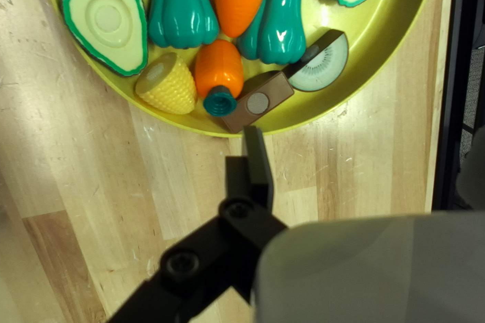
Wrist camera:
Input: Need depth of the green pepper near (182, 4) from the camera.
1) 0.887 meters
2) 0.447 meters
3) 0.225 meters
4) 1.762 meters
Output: 3) 0.225 meters
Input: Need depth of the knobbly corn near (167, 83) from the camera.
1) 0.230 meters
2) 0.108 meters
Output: 1) 0.230 meters
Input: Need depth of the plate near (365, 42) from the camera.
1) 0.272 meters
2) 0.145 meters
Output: 1) 0.272 meters
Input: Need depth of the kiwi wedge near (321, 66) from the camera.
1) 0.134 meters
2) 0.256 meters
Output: 2) 0.256 meters
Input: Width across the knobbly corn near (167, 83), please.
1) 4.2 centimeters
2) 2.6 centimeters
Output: 1) 4.2 centimeters
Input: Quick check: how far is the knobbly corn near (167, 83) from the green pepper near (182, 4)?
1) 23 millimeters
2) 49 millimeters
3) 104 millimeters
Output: 2) 49 millimeters
